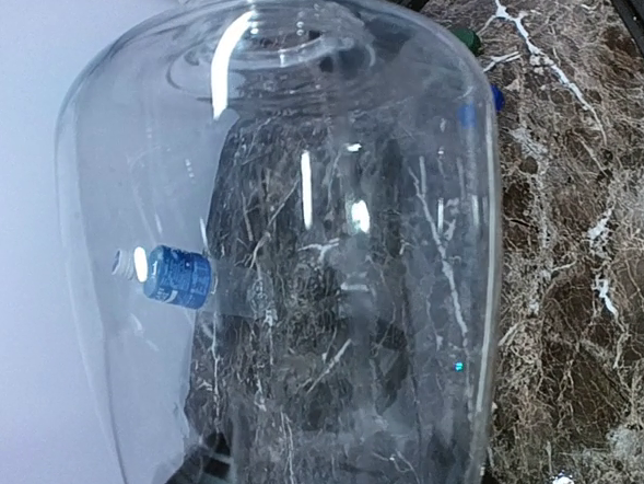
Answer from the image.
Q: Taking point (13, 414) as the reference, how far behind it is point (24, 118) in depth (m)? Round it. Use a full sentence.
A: The distance from the camera to point (24, 118) exceeds that to point (13, 414) by 0.09 m.
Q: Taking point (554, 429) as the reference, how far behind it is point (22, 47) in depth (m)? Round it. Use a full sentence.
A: The distance from the camera to point (22, 47) exceeds that to point (554, 429) by 0.30 m.
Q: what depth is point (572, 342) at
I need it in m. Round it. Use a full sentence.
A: Judging by eye, point (572, 342) is 0.21 m from the camera.
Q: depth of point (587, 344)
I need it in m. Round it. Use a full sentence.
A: The estimated depth of point (587, 344) from the camera is 0.20 m.
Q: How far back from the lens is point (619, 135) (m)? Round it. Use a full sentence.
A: The camera's distance to point (619, 135) comes out to 0.21 m.
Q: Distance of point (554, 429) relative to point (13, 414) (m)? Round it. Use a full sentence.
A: The real-world distance between point (13, 414) and point (554, 429) is approximately 0.70 m.
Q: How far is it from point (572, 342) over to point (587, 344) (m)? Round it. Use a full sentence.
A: A straight line from point (572, 342) to point (587, 344) would be 0.01 m long.
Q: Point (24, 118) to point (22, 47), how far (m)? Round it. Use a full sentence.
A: The real-world distance between point (24, 118) and point (22, 47) is approximately 0.16 m.
